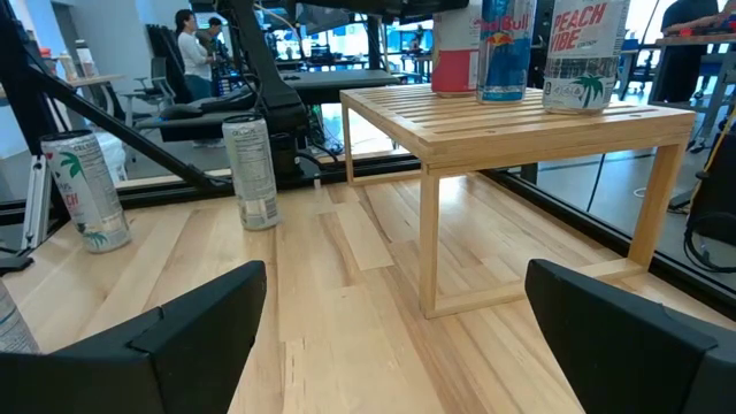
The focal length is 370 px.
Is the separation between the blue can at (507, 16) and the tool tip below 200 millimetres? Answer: No
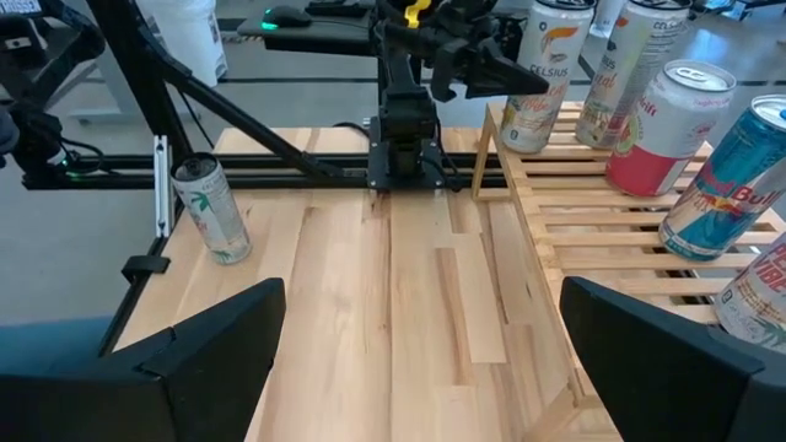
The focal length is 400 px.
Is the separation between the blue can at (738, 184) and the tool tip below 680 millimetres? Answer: Yes
